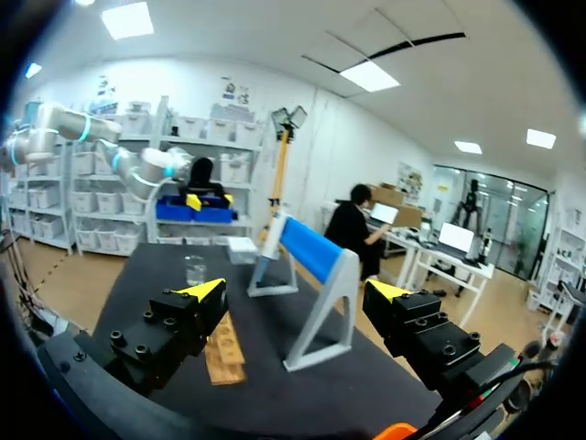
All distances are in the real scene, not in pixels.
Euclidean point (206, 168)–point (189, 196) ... 12 cm
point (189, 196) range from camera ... 40 cm
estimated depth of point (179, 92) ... 176 cm
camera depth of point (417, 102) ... 221 cm
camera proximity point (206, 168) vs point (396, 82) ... point (206, 168)
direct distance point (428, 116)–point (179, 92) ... 392 cm
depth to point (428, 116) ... 255 cm
